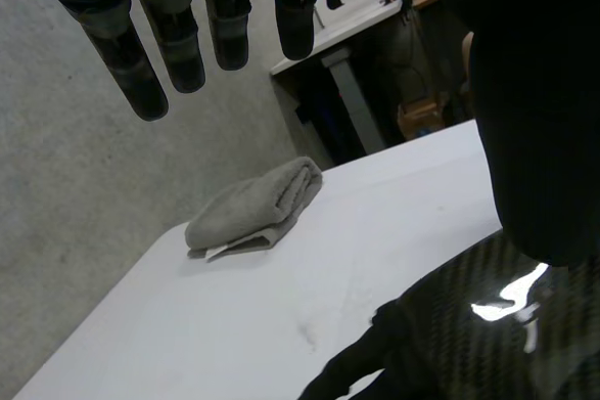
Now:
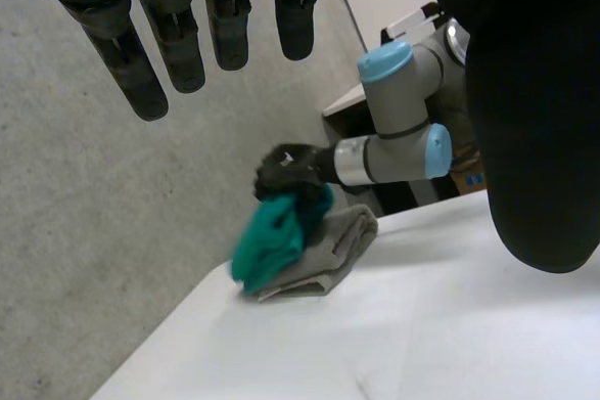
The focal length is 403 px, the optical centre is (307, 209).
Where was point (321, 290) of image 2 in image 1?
[266, 243]
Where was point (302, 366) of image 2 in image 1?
[247, 317]
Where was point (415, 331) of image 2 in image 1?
[355, 273]
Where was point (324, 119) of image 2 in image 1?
[272, 77]
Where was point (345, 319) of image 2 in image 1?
[290, 269]
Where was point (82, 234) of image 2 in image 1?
[10, 205]
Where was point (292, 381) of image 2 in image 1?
[238, 331]
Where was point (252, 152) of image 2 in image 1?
[197, 114]
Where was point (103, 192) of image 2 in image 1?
[31, 160]
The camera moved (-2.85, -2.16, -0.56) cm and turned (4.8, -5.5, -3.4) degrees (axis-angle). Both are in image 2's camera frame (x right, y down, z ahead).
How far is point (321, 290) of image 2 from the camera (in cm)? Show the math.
In image 1: (266, 243)
Lens distortion: small
With the camera's turn undone = (266, 243) rotated by (-4.8, 5.5, 3.4) degrees = (302, 276)
Shift in x = 302 - 321 = -19 px
Pixels from centre = 302 - 307 = -5 px
Depth = (focal length * move right - pixels from centre * move ahead) / shift = (403 * (-2.85) - (-5) * (-0.56)) / (-19) = (-1148.55 - 2.8) / (-19) = -1151.35 / (-19) = 60.6 cm
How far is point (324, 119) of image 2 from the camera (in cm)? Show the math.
In image 1: (272, 77)
Lens distortion: small
With the camera's turn undone = (272, 77) rotated by (-4.8, 5.5, 3.4) degrees = (318, 113)
Shift in x = 318 - 324 = -6 px, too small to triangulate
Depth ≈ 177.5 cm
